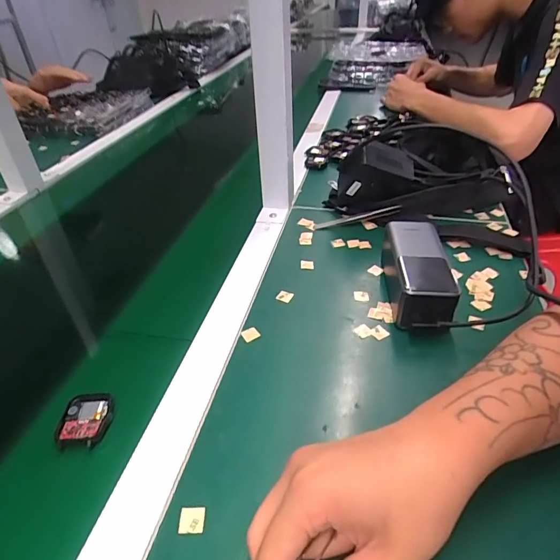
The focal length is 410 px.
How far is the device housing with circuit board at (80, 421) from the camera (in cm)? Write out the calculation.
Endpoints: (59, 421), (112, 421)
Actual span ≈ 4.2 cm
Span in the image = 112 - 59 = 53 px
Distance = focal length · actual span / span in the image = 410 · 4.2 / 53 = 32.5 cm
